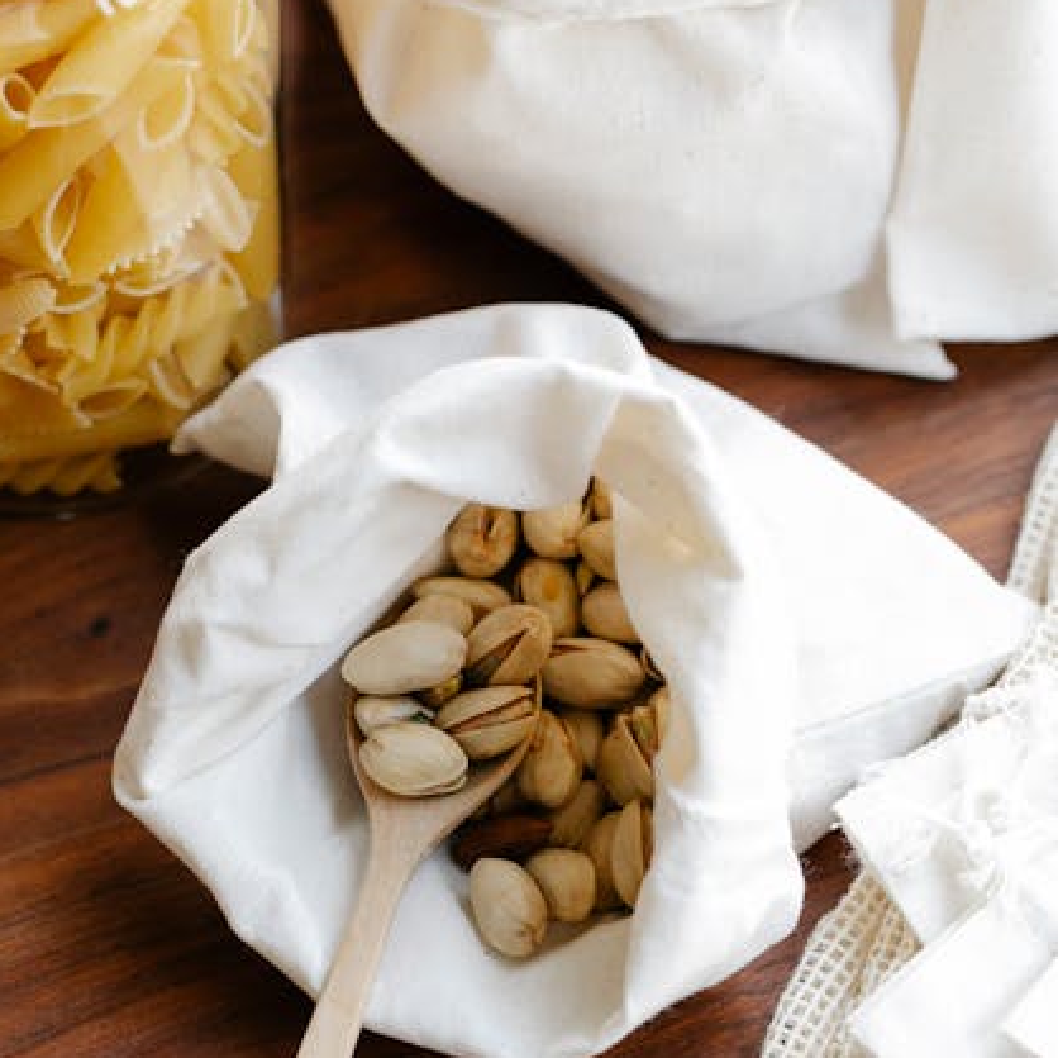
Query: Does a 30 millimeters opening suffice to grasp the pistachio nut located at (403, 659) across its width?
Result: Yes.
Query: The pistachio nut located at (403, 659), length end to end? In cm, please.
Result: Approximately 2.3 centimeters.
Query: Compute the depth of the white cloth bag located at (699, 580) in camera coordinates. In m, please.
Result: Approximately 0.637 meters.
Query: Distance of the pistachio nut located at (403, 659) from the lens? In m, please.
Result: Approximately 0.666 meters.
